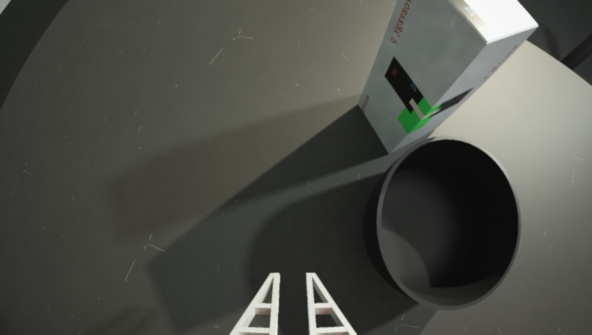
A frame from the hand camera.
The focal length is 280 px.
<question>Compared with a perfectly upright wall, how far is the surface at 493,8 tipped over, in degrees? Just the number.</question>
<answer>90</answer>
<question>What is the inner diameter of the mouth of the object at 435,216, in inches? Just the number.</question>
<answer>4.3</answer>
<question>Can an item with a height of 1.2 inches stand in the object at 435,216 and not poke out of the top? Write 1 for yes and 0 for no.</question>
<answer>1</answer>
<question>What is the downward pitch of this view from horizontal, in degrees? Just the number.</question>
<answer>74</answer>
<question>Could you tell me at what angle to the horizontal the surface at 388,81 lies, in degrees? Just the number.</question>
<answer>90</answer>
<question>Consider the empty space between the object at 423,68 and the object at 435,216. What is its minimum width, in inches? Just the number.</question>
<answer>0.4</answer>
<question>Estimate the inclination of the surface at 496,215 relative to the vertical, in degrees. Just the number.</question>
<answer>4</answer>
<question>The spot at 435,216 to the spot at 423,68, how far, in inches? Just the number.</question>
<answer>5.1</answer>
